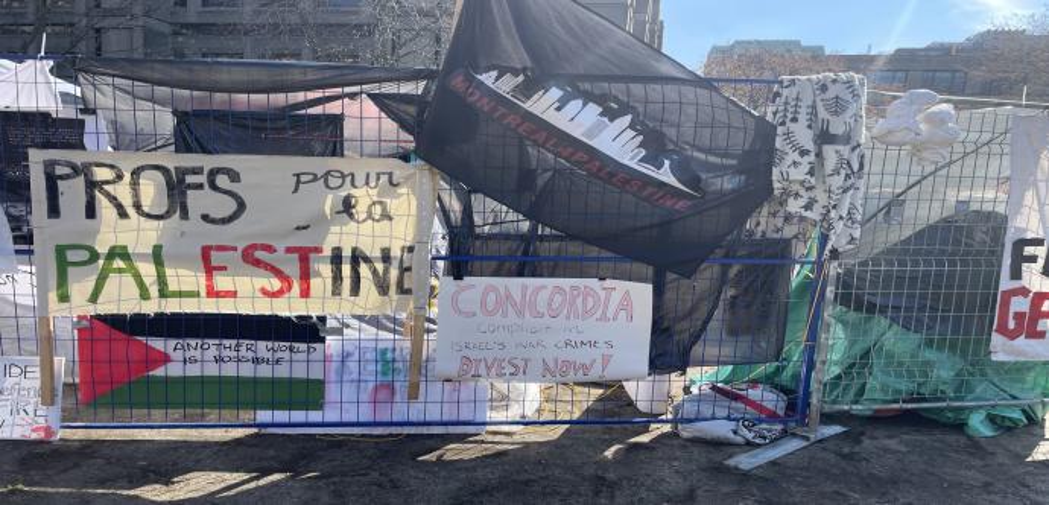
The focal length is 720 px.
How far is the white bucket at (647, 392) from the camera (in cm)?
523.2
